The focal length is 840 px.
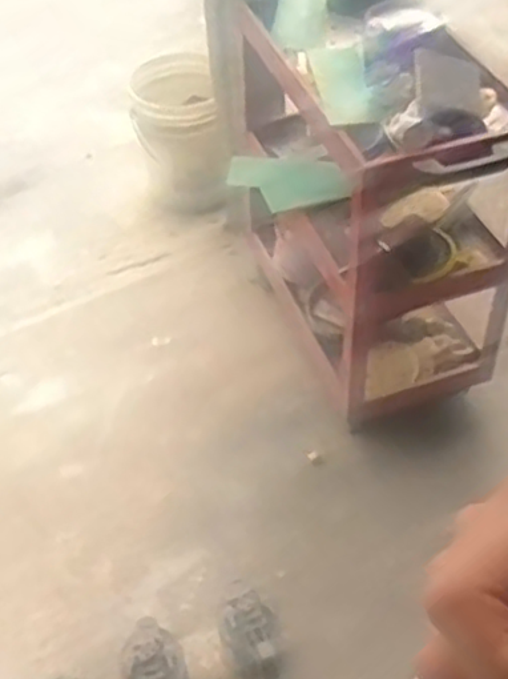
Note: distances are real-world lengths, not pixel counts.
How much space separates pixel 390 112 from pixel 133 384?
0.911 meters

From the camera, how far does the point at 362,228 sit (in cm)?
145.6

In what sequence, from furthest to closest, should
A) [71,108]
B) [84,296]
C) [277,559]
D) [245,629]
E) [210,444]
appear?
[71,108], [84,296], [210,444], [277,559], [245,629]

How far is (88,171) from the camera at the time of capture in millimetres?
2476

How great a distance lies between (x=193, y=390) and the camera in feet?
6.319

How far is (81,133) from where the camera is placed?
2.561 metres

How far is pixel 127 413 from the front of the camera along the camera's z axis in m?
1.899

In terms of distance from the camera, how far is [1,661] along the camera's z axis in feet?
5.020

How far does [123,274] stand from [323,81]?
91.6 centimetres

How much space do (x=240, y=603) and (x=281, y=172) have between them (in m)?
0.830

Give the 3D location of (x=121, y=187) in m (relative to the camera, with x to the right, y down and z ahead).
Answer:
(-0.379, -0.437, 2.404)

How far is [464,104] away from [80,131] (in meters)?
1.525

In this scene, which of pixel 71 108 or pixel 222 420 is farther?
pixel 71 108

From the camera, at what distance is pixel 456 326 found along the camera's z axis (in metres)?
1.796

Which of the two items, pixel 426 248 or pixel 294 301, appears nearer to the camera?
pixel 426 248

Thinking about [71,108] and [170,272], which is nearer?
[170,272]

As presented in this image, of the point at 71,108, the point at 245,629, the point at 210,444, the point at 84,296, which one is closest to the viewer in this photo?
the point at 245,629

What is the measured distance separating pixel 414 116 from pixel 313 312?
1.916 ft

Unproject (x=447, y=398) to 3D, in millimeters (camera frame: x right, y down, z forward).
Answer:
(390, 119, 1710)

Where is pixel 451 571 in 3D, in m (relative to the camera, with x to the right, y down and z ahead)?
(0.052, 0.061, 0.223)

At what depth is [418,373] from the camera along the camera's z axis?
5.736 ft

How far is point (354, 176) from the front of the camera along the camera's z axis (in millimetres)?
1367

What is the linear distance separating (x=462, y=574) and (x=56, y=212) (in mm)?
2271
